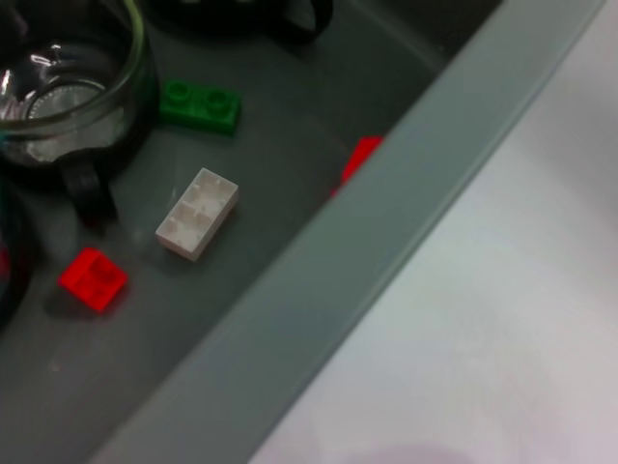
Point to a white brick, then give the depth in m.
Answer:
[198, 214], 0.218 m

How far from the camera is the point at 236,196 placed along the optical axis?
0.744ft

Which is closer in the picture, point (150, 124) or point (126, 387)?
point (126, 387)

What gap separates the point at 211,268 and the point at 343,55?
0.117 m

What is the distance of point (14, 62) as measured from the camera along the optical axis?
0.233 meters

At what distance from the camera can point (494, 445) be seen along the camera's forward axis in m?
0.207

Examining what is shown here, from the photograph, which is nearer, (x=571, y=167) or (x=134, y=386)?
(x=134, y=386)

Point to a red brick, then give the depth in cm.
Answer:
(93, 278), 20.4 cm

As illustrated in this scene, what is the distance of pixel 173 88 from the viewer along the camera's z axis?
9.52 inches

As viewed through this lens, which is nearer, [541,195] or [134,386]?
[134,386]

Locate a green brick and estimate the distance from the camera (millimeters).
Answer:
(200, 105), 241 millimeters

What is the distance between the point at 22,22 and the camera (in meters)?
0.228

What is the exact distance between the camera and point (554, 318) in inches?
8.95

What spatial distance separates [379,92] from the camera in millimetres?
260

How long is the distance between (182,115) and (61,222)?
0.206 ft

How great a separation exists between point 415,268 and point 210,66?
125 millimetres

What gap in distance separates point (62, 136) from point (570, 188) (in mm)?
201

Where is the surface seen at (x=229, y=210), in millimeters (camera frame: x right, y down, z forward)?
(-28, -10, 226)

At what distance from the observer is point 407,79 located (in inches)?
10.38

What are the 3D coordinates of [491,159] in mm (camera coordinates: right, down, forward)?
(81, -33, 255)

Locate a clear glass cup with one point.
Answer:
[68, 87]
